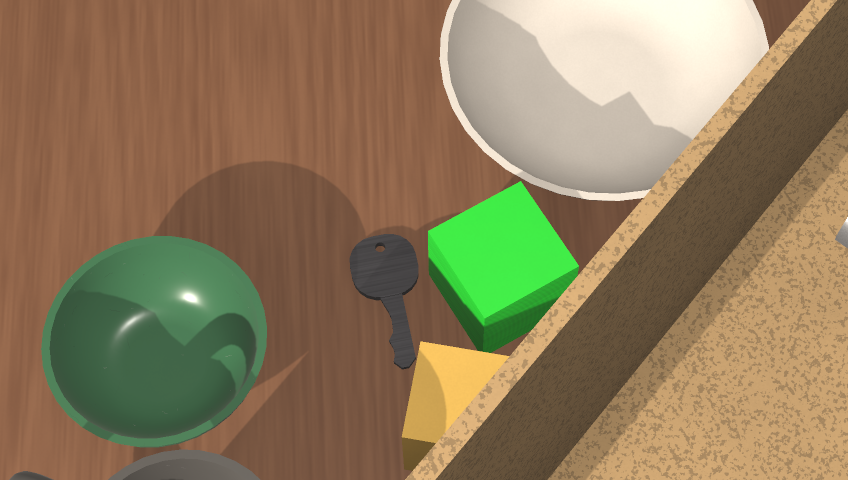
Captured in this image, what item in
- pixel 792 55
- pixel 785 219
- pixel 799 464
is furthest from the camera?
pixel 785 219

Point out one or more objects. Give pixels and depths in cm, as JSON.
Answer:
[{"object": "key", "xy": [388, 284], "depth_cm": 62.4}, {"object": "cube", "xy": [500, 267], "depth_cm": 58.7}]

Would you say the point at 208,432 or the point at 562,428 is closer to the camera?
the point at 562,428

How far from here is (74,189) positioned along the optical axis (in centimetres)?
64.6

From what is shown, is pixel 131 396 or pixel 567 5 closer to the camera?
pixel 131 396

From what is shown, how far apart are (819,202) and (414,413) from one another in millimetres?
187

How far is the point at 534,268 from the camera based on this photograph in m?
0.587

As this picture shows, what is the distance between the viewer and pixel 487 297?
0.582 metres

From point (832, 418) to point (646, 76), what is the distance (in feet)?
0.510

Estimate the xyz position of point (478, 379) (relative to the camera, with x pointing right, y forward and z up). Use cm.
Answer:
(1.9, 57.0, -4.8)

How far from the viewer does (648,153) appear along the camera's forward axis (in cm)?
64.4

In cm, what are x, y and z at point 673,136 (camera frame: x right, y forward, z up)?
(9.8, 64.6, 4.1)

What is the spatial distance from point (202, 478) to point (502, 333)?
12.8 centimetres

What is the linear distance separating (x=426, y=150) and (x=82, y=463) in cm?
17.9

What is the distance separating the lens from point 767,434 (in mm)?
598

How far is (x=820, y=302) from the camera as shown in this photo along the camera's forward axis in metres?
0.619

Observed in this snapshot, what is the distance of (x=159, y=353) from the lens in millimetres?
613

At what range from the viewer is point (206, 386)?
1.992ft
